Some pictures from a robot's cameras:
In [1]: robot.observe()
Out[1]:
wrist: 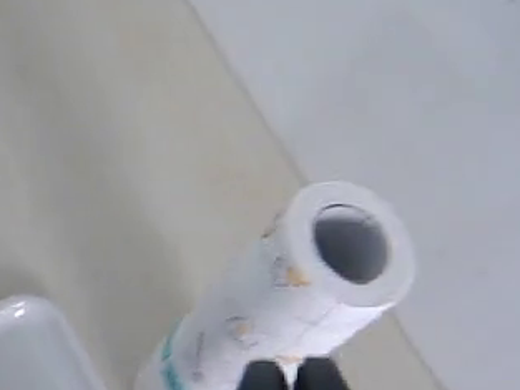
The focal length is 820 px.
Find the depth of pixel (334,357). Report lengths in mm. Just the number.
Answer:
704
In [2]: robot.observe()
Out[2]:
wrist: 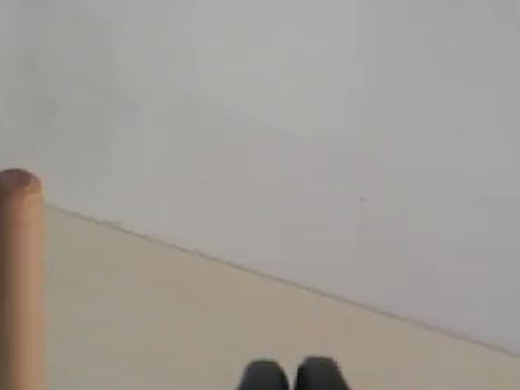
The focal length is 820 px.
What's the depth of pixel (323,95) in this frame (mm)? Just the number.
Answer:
695
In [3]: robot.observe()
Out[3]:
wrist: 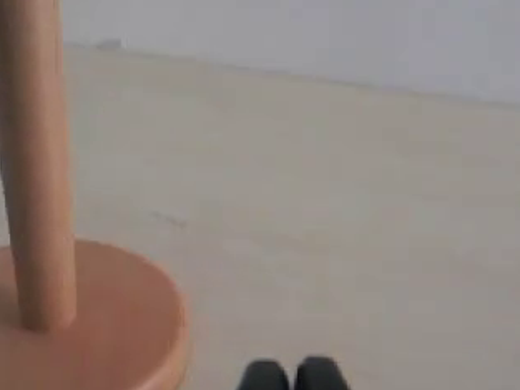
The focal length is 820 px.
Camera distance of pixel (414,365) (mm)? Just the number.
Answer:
392
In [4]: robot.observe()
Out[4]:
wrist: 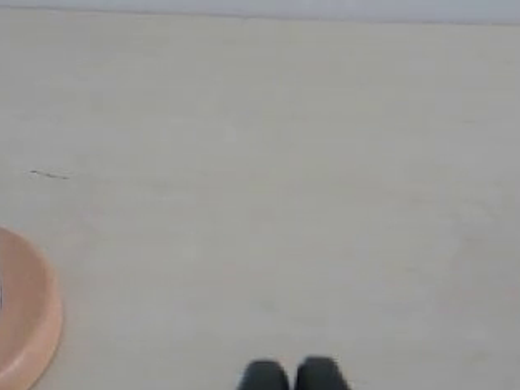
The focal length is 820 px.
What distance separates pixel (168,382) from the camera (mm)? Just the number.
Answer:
343
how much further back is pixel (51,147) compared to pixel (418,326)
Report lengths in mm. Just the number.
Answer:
125
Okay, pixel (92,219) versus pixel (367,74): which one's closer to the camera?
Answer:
pixel (92,219)
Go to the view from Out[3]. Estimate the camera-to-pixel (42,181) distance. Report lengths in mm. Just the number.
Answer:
326
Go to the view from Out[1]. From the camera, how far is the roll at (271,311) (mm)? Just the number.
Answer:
453
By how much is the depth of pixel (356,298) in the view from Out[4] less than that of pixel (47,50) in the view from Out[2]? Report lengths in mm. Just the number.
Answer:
366
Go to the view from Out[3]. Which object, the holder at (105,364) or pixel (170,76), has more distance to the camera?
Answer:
pixel (170,76)
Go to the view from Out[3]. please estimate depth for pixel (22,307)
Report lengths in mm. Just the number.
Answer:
368
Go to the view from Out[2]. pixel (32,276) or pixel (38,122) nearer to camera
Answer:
pixel (32,276)
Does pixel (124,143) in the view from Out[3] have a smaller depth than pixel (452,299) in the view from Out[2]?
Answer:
Yes.
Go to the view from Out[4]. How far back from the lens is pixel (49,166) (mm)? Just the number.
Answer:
479
